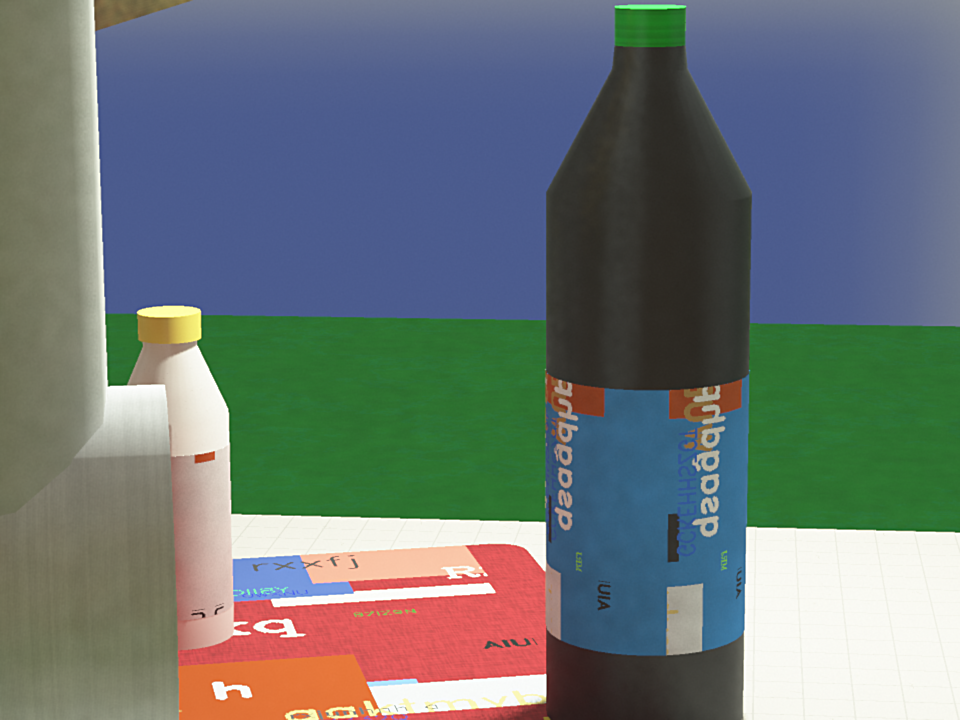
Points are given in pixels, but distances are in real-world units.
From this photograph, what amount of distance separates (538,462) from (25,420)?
3.519 metres

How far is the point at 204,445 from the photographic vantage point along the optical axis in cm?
113.1

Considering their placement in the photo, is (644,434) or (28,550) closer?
(28,550)

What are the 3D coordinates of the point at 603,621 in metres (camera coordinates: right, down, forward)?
(0.053, 0.111, 1.007)

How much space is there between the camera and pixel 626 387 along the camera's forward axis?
38.73 inches

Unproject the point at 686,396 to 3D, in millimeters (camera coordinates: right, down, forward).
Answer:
(86, 15, 985)

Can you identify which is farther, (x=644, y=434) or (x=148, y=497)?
(x=644, y=434)

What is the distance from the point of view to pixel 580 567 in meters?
1.009

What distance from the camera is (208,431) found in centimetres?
113.1

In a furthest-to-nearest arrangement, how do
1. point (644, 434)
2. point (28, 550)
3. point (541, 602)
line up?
point (541, 602) → point (644, 434) → point (28, 550)

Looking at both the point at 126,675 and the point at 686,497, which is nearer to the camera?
the point at 126,675

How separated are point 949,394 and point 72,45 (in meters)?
4.211

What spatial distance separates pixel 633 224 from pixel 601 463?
103 millimetres

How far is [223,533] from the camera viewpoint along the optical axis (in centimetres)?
114.9

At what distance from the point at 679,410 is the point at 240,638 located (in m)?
0.291

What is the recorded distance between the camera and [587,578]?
1.008 metres

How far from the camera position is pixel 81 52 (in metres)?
0.637

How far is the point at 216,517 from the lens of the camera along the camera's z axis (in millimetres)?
1142

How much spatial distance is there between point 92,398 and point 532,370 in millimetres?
4308

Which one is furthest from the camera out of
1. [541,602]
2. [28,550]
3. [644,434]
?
[541,602]

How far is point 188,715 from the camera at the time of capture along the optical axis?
105.2 centimetres

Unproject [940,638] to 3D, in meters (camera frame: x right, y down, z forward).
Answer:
(0.225, 0.136, 1.157)
